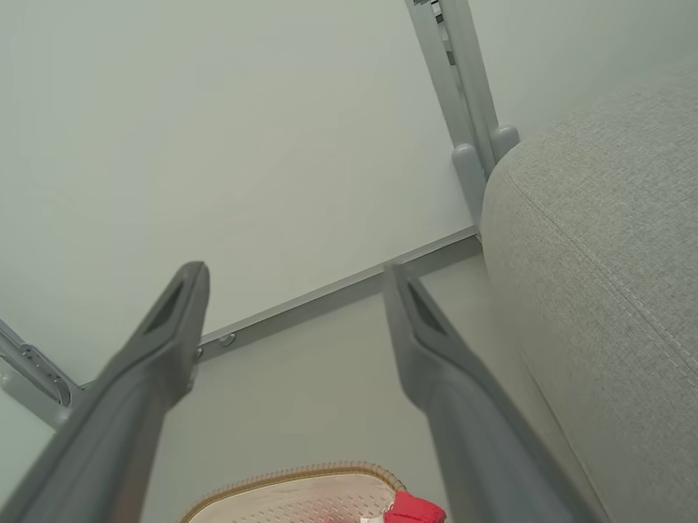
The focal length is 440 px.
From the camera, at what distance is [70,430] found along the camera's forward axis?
2.43 inches

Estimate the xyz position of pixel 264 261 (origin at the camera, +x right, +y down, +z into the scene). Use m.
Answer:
(-0.161, 0.000, 0.823)

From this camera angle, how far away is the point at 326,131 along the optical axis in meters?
0.706

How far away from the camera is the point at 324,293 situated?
0.880 m

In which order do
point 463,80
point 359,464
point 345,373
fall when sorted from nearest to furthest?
1. point 359,464
2. point 463,80
3. point 345,373

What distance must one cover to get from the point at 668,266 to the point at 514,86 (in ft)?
1.660

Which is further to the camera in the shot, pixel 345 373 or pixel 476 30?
pixel 345 373

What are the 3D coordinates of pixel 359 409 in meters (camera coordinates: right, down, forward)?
(0.014, 0.235, 0.716)

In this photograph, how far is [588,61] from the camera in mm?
703

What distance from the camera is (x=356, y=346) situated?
82.3 centimetres

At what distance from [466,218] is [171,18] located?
59.3 cm

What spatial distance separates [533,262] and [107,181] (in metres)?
0.659

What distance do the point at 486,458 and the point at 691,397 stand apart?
241 millimetres

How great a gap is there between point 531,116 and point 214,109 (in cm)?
50.9

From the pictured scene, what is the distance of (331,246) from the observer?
0.826 meters

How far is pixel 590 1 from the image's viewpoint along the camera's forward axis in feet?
2.149

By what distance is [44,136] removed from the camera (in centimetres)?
63.8

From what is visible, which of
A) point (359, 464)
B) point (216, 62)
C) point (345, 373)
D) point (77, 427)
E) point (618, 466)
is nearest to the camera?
point (77, 427)

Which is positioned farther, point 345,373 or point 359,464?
point 345,373

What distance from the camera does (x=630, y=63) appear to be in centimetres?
71.2

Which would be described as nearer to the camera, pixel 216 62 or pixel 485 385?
pixel 485 385

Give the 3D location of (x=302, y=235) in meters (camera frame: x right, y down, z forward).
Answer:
(-0.086, -0.048, 0.804)

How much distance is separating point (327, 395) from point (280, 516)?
0.251 metres
